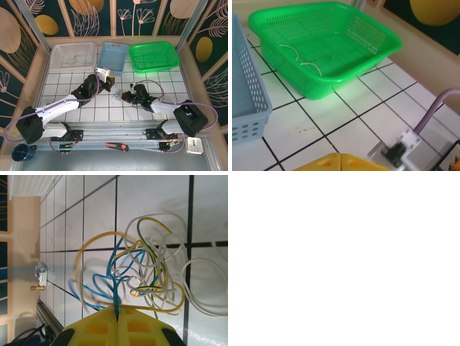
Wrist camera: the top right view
Taking 0.3m as the threshold, is the green basket at <377, 35> beyond it from the camera?
a) No
b) Yes
Answer: b)
Taking 0.94m as the threshold, is the point at <353, 65> beyond it from the camera?
a) No
b) Yes
Answer: a)
Taking 0.4m as the threshold, is the point at <366, 15> beyond it from the camera?
a) No
b) Yes
Answer: b)
Taking 0.7m as the threshold, is the point at <356, 89> beyond it from the camera?
a) No
b) Yes
Answer: a)
Taking 0.77m as the threshold, is the point at <370, 86> beyond it from the camera?
a) No
b) Yes
Answer: a)
